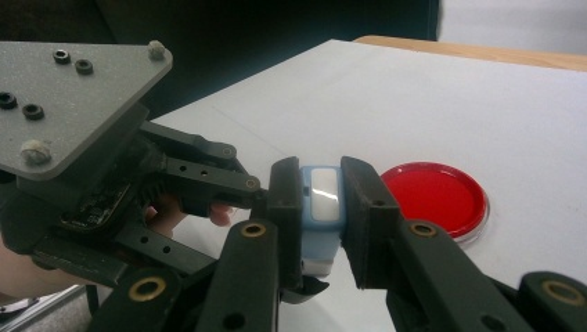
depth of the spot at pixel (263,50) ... 1.053 meters
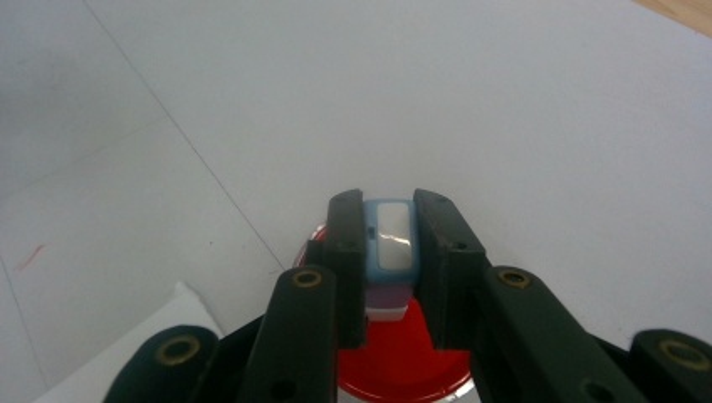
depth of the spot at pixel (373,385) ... 0.120 meters
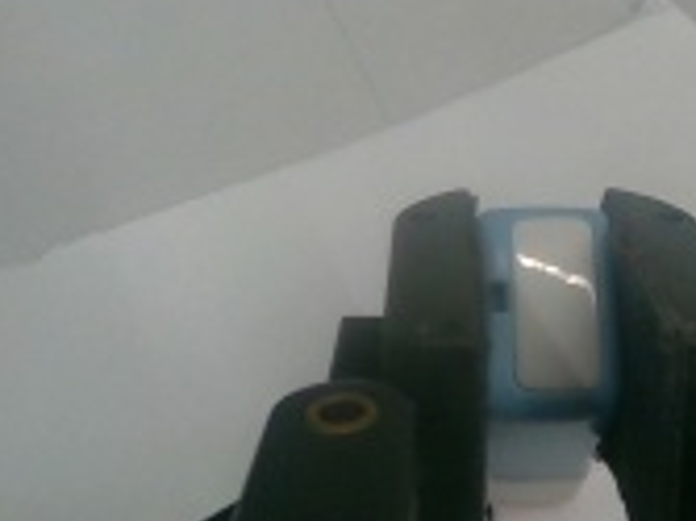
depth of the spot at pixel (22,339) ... 0.145 meters
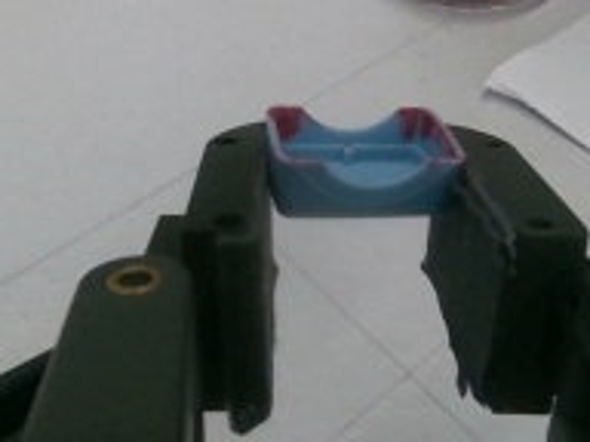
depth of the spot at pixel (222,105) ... 0.224 meters
